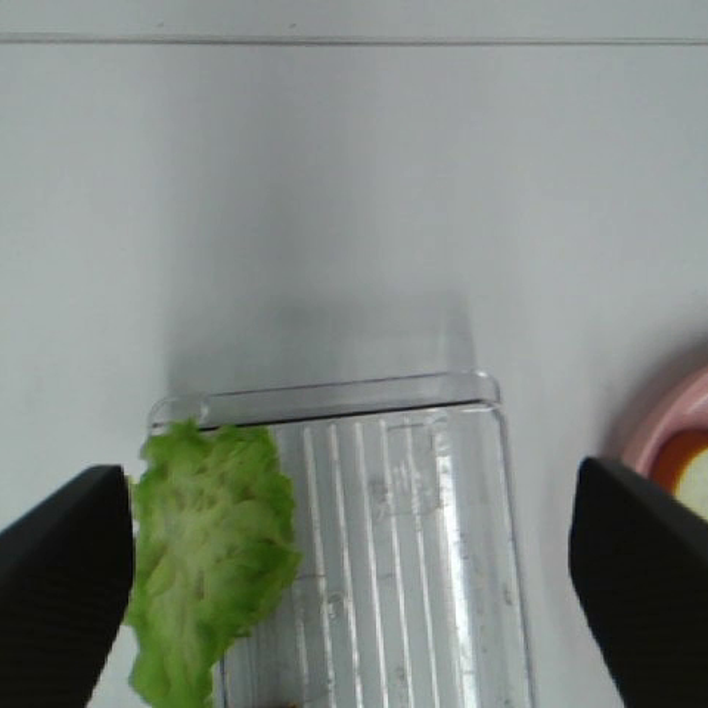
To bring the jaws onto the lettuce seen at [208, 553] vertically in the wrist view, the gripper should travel 11cm down.
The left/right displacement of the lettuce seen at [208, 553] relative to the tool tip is 5cm to the left.
